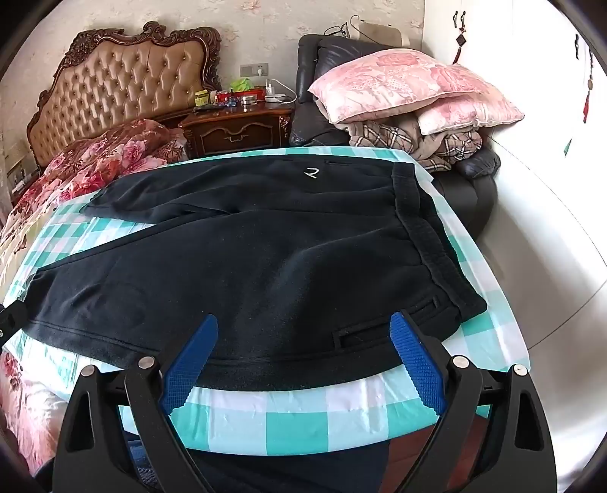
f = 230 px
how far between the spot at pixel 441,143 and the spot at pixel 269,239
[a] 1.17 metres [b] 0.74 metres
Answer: b
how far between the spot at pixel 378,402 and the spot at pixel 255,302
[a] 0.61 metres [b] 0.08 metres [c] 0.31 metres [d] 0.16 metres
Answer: d
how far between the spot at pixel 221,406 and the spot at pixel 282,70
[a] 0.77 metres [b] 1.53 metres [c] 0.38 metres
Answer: b
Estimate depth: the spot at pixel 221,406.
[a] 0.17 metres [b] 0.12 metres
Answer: a
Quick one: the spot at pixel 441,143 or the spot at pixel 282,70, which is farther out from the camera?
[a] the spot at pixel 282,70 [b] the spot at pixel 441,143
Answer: a
